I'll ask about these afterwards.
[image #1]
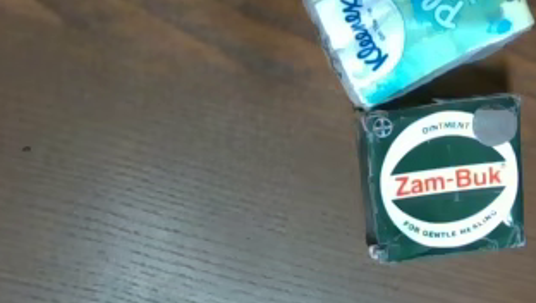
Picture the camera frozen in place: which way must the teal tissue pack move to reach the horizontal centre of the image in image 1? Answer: Left.
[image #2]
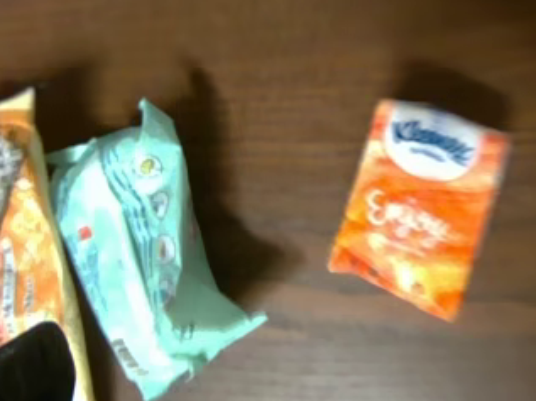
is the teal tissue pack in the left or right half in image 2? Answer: Left.
